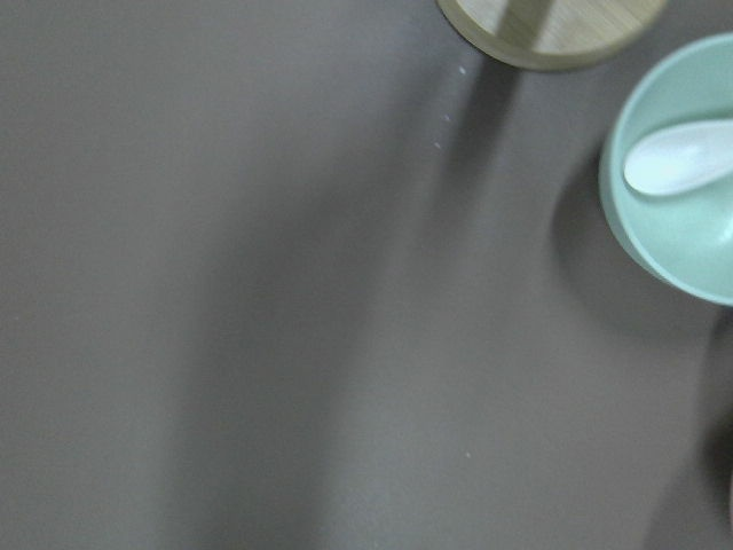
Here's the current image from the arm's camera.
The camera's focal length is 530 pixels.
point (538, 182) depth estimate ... 311 mm
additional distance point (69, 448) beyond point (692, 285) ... 43 mm
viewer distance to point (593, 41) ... 300 mm
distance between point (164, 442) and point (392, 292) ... 160 mm
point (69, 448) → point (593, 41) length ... 384 mm
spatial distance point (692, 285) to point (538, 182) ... 97 mm
